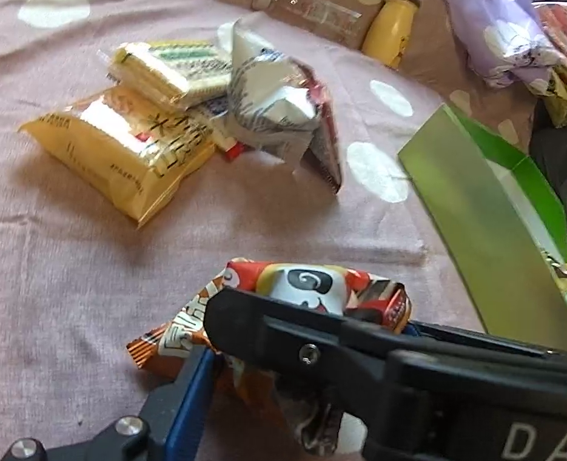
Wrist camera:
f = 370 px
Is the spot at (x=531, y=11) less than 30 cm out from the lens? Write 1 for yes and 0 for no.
0
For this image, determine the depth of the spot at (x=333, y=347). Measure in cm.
7.6 cm
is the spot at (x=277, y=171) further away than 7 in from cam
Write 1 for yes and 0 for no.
1
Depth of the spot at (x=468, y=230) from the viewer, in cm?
27.4 cm
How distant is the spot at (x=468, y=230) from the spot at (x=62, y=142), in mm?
286 mm
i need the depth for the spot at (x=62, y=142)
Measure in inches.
6.2 in
